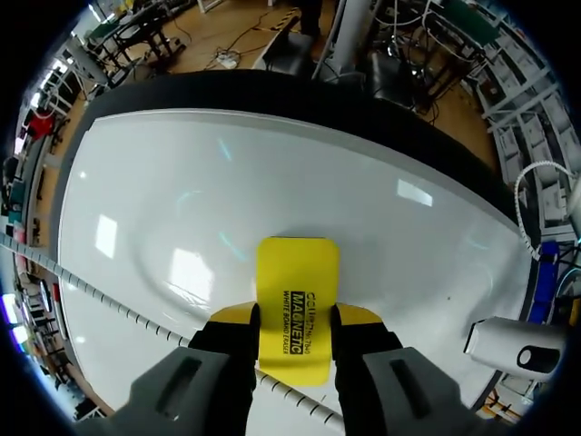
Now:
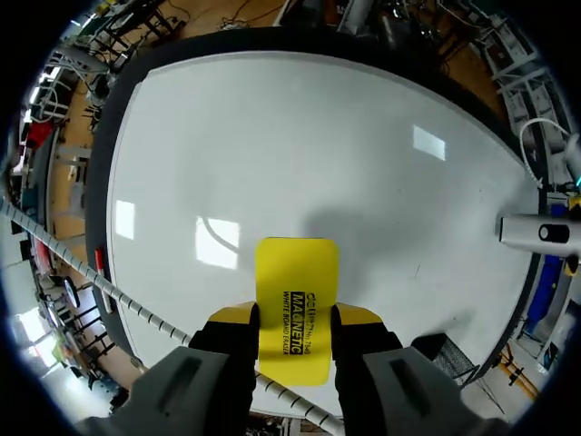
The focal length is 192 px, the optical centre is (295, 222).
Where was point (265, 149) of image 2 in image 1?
[144, 249]
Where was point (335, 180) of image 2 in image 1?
[207, 300]
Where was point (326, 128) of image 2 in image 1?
[200, 231]
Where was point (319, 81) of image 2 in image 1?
[207, 156]
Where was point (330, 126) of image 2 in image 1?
[206, 229]
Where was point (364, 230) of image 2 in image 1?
hidden
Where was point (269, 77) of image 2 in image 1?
[160, 152]
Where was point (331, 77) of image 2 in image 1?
[224, 149]
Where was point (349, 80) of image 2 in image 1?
[247, 151]
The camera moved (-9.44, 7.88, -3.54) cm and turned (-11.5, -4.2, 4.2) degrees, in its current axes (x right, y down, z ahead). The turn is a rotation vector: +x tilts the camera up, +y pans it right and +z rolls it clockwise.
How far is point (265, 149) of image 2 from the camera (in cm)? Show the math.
Match in image 1: (144, 249)
Lens distortion: too large to triangulate
Estimated depth: about 18.0 cm
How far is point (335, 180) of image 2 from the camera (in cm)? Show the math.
Match in image 1: (207, 300)
Lens distortion: too large to triangulate
Estimated depth: about 18.0 cm
